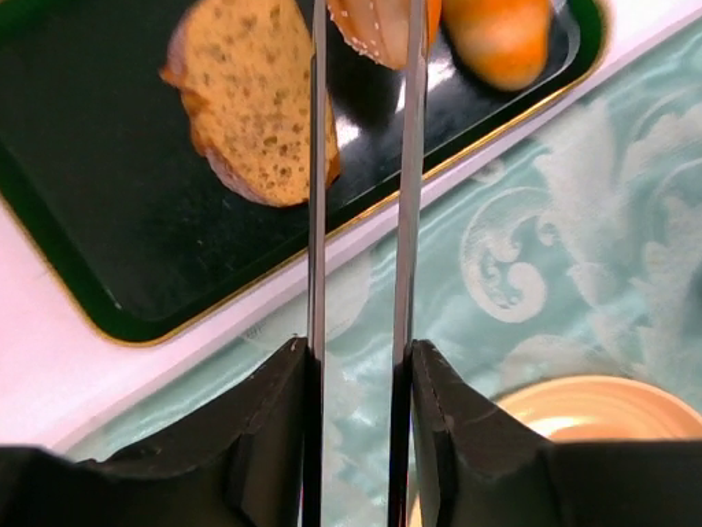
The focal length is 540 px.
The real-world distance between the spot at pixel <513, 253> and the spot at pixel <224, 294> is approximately 0.160 metres.
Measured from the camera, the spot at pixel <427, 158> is 0.292 metres away.
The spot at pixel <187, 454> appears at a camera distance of 0.073 metres.
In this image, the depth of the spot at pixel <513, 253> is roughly 0.297 metres.
